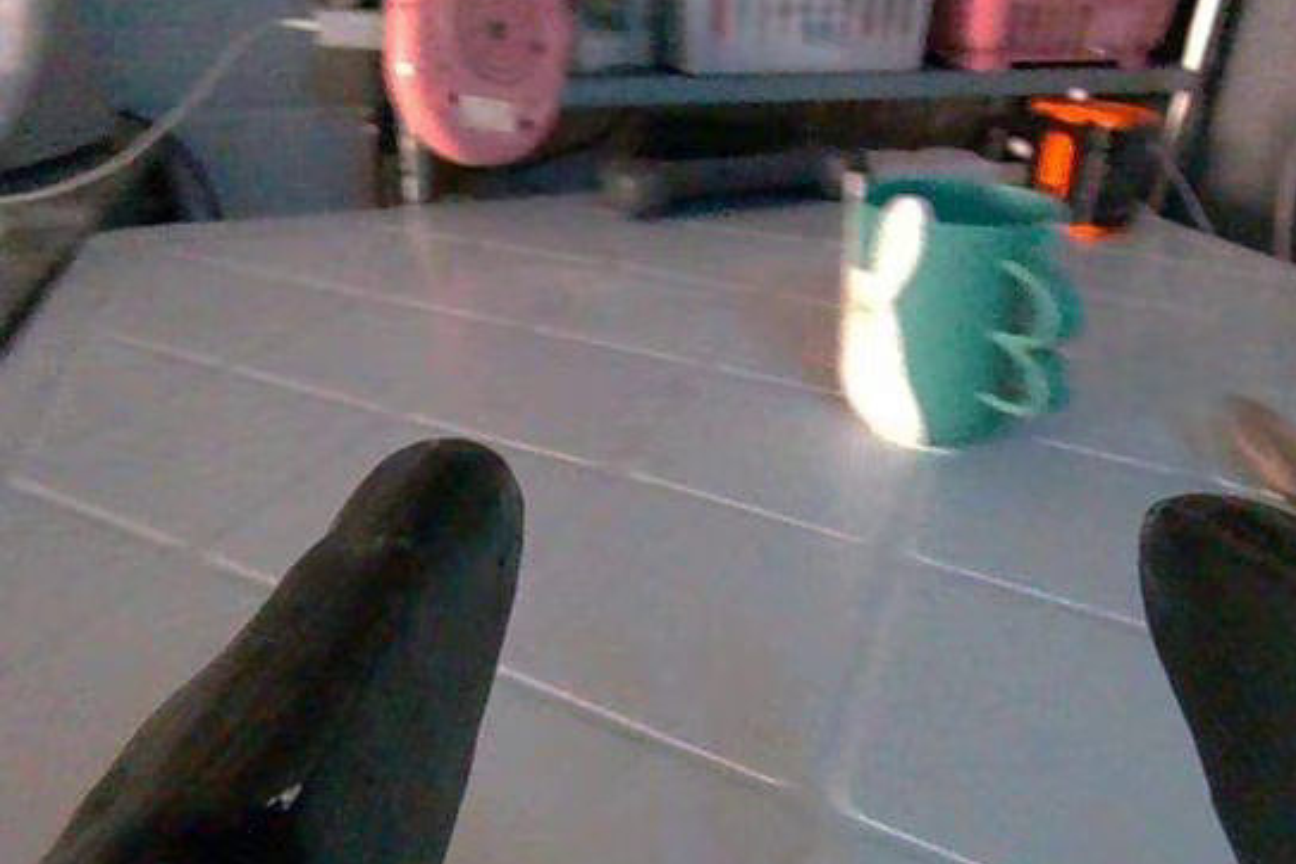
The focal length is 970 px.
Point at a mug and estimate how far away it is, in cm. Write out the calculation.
Pixel: (963, 306)
Opposite edges: (843, 312), (1082, 312)
Size in the image = 1082 - 843 = 239 px
Real size ≈ 8.9 cm
Distance = focal length * real size / size in the image = 970 * 8.9 / 239 = 36.1 cm
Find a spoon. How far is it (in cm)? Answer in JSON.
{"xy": [1280, 452], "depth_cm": 35.8}
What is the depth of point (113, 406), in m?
0.397
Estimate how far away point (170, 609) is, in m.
0.278
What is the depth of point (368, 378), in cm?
42.9
